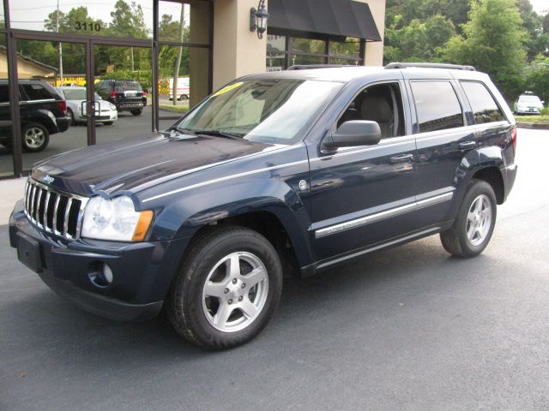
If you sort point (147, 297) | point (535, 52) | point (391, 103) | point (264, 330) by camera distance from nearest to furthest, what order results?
point (147, 297) < point (264, 330) < point (391, 103) < point (535, 52)

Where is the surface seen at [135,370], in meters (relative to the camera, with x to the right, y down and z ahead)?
(-0.82, 0.98, 3.39)

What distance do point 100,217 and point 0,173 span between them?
7201 millimetres

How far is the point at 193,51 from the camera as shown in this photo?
12.4 metres

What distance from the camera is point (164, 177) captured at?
338 centimetres

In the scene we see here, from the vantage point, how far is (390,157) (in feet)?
14.6

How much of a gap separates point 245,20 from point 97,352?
992 cm

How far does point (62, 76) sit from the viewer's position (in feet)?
33.1

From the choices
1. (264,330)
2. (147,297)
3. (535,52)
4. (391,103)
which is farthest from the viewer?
(535,52)

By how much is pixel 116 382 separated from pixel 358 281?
7.95 feet

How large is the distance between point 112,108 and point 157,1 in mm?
2373

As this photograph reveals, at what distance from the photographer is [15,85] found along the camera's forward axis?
941 centimetres

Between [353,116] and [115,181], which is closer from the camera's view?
[115,181]

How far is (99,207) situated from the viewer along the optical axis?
3283 millimetres

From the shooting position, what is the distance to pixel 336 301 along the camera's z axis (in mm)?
4520

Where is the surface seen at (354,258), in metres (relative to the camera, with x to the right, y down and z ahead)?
(0.61, 0.40, 4.37)

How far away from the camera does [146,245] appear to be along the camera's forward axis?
3.17 meters

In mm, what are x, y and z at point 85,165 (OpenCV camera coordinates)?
(-1240, -262, 3756)

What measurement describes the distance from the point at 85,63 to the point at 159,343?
7898 millimetres

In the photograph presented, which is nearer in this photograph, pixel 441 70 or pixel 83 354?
pixel 83 354

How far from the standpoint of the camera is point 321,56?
15.0m

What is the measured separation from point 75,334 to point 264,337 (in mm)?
1263

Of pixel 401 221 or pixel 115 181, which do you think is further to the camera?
pixel 401 221
